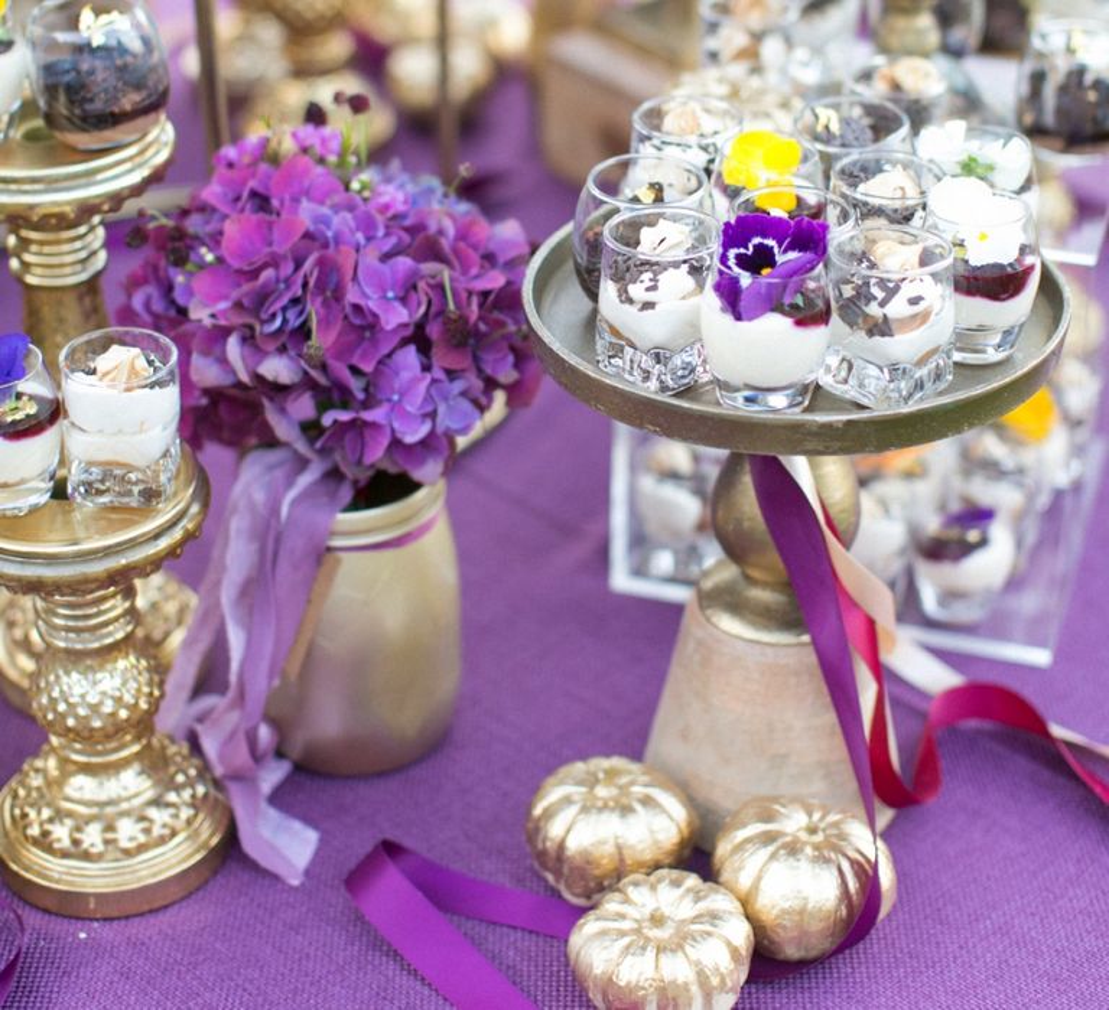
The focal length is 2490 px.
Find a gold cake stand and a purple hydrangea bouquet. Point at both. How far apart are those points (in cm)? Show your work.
Gold cake stand: pixel (750, 598), depth: about 113.1 cm
Purple hydrangea bouquet: pixel (316, 397), depth: about 110.7 cm
Gap across the image: about 21.5 cm
Depth gap = 113.1 - 110.7 = 2.4 cm
Distance = sqrt(gap across the image^2 + depth gap^2) = sqrt(21.5^2 + 2.4^2) = 21.6 cm
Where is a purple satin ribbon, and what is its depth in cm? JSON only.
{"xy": [442, 889], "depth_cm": 112.6}
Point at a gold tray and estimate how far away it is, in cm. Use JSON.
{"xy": [823, 411], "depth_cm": 101.3}
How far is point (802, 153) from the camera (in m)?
1.10
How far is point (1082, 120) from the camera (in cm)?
126.4
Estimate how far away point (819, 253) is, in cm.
100.1
